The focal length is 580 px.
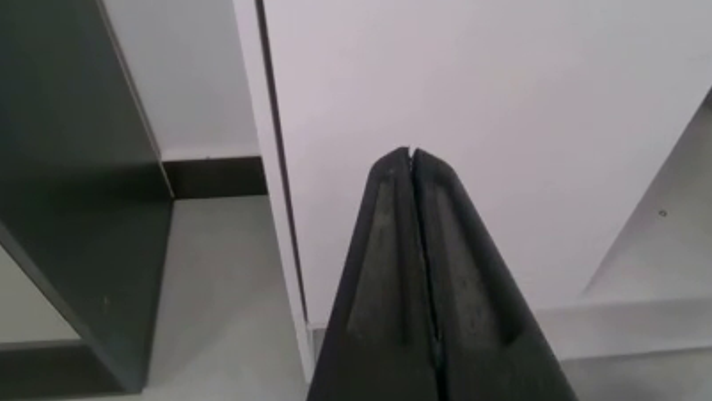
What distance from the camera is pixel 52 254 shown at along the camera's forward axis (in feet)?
1.275

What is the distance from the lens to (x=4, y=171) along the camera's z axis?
1.104ft

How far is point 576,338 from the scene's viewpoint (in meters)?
0.567

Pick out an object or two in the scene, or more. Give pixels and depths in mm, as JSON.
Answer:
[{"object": "pale grey floor", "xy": [181, 373], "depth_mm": 556}, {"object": "white wall", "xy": [153, 11], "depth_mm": 478}]

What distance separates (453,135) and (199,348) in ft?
1.237

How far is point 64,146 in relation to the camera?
41.0cm

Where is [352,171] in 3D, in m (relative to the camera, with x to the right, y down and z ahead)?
(-0.002, -0.016, 0.319)

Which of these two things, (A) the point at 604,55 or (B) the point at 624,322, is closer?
(A) the point at 604,55

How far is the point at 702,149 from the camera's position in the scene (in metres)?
0.566

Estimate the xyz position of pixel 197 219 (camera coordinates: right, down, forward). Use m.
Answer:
(-0.173, 0.020, 0.643)

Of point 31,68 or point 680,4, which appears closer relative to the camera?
point 680,4

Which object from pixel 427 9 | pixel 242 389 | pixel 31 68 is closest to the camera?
pixel 427 9

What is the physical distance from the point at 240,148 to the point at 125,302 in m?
0.192

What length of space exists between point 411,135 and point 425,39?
60 millimetres

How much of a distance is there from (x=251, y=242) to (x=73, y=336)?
0.221m

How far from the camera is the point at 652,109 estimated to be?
30.2 centimetres

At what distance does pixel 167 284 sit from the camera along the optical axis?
0.605m

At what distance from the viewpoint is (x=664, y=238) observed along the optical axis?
51.4 centimetres
